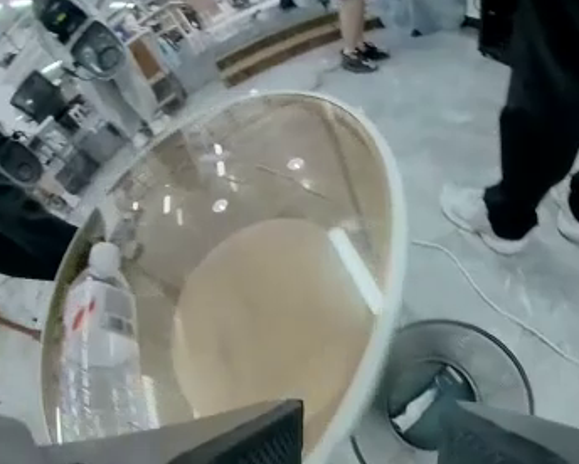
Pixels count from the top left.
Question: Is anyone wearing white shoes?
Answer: Yes, on the right.

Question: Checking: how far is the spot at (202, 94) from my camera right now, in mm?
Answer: 2404

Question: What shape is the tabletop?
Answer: Round.

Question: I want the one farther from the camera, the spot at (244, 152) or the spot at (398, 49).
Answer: spot at (398, 49)

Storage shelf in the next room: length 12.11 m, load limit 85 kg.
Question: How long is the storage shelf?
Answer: The storage shelf is 12.11 m long.

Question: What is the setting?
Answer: It is a busy indoor room with a pale grey floor and a round table.

